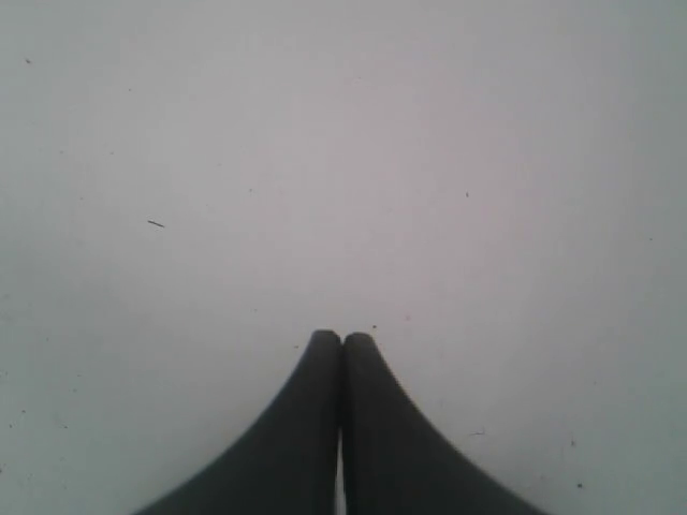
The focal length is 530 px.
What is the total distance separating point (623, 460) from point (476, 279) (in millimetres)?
111

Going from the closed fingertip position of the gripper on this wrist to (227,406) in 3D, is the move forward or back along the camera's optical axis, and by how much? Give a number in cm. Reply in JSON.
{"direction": "forward", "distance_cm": 12.8}

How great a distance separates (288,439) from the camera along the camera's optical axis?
7.5cm

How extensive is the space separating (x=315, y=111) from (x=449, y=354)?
6.04 inches

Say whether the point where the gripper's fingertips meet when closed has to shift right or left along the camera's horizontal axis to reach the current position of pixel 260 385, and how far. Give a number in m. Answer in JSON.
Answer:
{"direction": "left", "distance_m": 0.038}

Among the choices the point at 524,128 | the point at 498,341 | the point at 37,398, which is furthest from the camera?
the point at 524,128

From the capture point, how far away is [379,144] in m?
0.303

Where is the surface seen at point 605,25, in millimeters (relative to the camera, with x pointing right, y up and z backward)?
(174, 137, -352)

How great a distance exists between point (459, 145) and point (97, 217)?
0.201 meters

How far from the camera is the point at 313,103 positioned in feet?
1.004

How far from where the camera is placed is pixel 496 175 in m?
0.305

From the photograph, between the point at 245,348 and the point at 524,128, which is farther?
the point at 524,128

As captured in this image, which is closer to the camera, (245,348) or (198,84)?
(245,348)

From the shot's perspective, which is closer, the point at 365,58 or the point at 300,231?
the point at 300,231

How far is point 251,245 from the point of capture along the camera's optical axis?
274 millimetres

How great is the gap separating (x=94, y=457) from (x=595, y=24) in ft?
1.248

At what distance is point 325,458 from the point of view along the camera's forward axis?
0.072 m

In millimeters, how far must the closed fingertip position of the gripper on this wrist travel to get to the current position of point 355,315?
149

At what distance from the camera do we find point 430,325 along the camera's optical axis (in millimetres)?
272

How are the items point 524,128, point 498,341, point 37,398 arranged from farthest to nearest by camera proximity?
point 524,128
point 498,341
point 37,398

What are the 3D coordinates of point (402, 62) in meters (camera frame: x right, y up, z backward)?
(0.037, 0.103, -0.322)

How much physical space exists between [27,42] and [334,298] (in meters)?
0.222

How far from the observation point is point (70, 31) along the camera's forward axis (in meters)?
0.301

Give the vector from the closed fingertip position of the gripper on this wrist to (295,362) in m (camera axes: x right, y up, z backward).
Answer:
(-0.022, -0.031, -0.138)

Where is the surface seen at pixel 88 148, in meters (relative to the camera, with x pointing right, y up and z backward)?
(-0.133, 0.044, -0.281)

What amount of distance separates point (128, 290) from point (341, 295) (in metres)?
0.105

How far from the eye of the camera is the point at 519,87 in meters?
0.327
